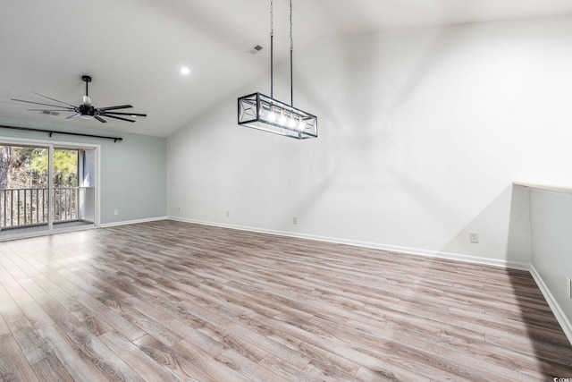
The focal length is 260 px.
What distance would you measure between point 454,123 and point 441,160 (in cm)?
55

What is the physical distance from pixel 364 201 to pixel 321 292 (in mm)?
2233

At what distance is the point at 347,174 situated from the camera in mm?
4699

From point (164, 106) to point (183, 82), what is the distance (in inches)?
39.9

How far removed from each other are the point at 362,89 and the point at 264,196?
9.46 feet

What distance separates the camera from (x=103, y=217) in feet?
21.8

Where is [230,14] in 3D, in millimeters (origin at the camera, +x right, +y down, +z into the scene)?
(-880, -2773, 4141)

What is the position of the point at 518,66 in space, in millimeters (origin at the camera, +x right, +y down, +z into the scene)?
(3049, -1627, 3443)

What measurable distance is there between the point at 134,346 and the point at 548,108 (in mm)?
5045

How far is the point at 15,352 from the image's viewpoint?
1.77 metres

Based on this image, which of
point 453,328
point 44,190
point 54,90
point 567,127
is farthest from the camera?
point 44,190

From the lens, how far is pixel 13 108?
505 centimetres

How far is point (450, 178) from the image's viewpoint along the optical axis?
3855mm

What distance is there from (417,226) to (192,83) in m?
5.18

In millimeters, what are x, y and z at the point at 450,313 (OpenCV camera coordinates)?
(1423, 1063, 2281)

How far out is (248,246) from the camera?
4.66 m

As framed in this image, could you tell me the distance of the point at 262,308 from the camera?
240 centimetres

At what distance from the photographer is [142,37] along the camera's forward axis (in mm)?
4148

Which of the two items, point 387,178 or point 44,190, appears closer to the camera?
point 387,178

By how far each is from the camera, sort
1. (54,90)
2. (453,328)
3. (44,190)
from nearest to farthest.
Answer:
(453,328), (54,90), (44,190)

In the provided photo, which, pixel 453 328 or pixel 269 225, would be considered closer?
pixel 453 328

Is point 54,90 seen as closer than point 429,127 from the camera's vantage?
No

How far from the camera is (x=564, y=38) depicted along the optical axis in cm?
322
